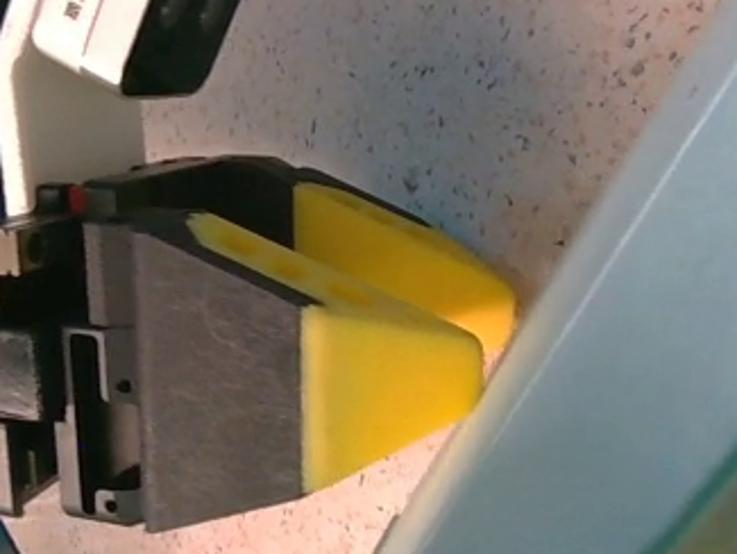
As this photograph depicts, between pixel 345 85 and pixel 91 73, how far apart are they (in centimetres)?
14.1

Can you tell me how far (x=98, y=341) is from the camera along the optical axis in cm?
16.9

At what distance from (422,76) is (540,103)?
0.171 ft

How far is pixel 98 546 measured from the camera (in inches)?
18.54

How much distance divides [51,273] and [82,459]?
0.039 meters

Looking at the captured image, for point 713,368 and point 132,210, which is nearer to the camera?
point 713,368

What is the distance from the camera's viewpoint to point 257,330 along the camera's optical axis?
15.5 centimetres

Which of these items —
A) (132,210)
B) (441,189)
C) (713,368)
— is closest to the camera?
(713,368)

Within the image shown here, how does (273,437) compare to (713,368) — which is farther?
(273,437)

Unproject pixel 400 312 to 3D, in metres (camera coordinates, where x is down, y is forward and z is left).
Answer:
(0.007, 0.166, -0.006)

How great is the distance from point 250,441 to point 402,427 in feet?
0.091

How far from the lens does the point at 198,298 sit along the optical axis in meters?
0.157

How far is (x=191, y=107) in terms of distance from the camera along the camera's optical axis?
0.412 meters

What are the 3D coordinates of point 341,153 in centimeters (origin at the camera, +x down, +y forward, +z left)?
(-4.2, 30.4, 1.0)

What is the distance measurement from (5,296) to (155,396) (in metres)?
0.038

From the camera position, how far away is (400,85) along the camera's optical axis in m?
0.278

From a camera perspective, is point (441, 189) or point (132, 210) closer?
point (132, 210)

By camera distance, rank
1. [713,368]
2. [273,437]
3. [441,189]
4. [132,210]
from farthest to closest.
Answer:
[441,189], [132,210], [273,437], [713,368]

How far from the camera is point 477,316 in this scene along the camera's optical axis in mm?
217

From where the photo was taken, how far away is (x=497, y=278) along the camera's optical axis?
0.713 feet

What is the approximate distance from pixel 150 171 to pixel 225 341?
2.45 inches

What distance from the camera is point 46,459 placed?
0.597 ft

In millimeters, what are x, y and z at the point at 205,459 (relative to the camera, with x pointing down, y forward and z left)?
(34, 163, 30)
